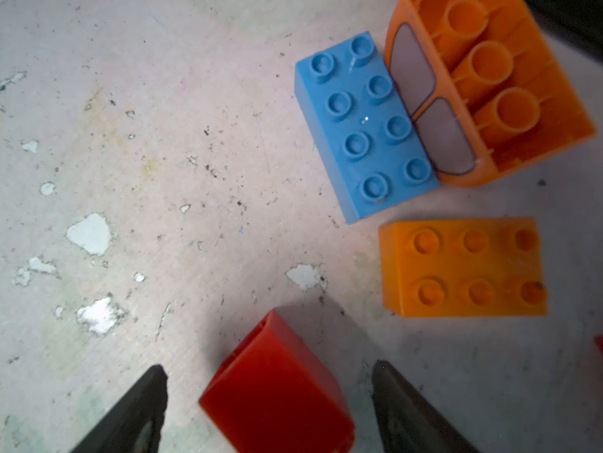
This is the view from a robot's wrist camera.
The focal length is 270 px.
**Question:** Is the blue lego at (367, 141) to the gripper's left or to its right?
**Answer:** right

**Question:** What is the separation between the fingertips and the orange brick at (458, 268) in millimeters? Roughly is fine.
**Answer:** 77

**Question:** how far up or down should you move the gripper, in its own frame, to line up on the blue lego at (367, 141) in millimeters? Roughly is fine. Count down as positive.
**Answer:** -67

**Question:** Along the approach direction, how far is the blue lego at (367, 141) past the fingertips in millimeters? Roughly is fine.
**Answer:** 38

